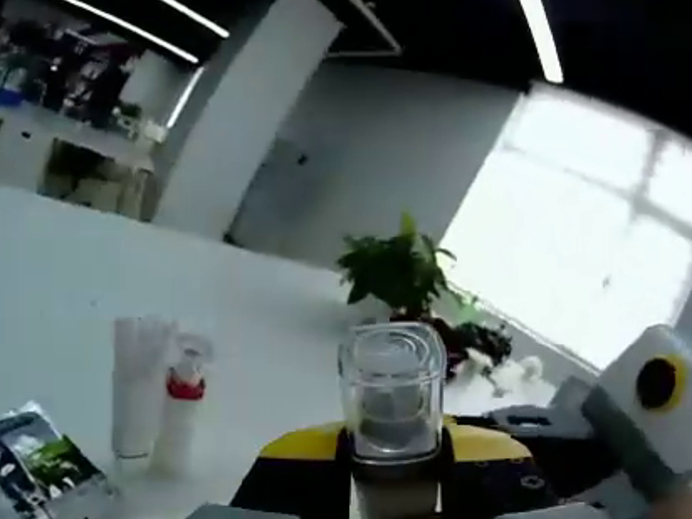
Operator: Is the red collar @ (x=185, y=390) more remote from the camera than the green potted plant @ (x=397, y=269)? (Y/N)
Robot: N
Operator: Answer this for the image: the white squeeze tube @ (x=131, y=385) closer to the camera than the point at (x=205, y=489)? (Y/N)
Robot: Y
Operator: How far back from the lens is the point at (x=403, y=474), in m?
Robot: 0.088
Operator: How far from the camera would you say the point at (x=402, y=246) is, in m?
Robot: 1.069
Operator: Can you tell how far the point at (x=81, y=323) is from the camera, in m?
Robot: 0.447
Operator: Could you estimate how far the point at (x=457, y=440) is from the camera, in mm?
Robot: 88
